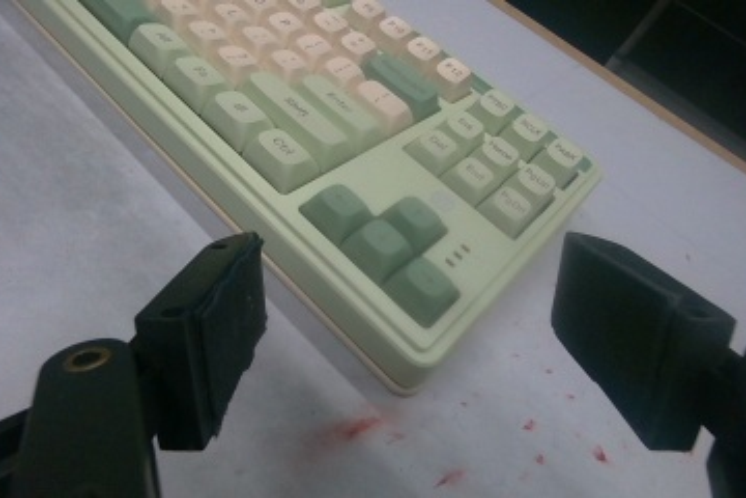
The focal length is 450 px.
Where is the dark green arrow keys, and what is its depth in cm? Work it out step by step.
Pixel: (382, 239)
Endpoints: (338, 185), (457, 297)
Span in pixels = sqrt((457 - 338)^2 + (297 - 185)^2) = 163 px
Real span ≈ 5.4 cm
Depth = focal length * real span / span in pixels = 450 * 5.4 / 163 = 14.9 cm
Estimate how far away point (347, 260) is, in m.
0.144
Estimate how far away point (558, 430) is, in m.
0.156
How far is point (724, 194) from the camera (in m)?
0.323
